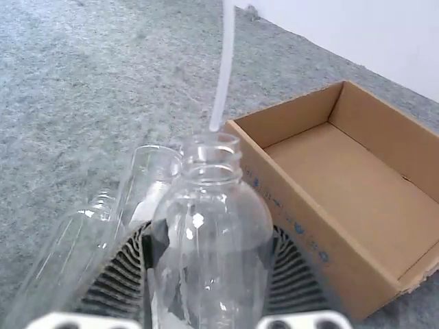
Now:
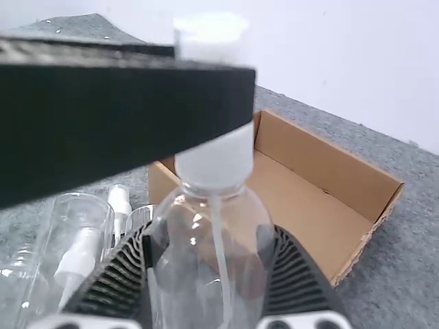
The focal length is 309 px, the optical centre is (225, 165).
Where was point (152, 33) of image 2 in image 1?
out of view
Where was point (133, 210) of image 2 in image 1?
hidden
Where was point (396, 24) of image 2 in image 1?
out of view
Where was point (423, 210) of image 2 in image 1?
out of view
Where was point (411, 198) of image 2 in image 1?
out of view
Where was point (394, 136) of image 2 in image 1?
out of view
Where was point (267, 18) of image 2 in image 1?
out of view
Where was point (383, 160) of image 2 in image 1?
out of view
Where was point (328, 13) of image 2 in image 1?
out of view
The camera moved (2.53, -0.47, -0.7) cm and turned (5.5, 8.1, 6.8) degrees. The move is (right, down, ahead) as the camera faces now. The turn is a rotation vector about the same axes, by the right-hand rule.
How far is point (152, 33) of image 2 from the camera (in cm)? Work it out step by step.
In image 1: out of view, so can't triangulate
Depth ≈ 62.6 cm
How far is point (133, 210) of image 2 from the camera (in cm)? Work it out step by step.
In image 1: hidden, so can't triangulate
Depth ≈ 26.7 cm
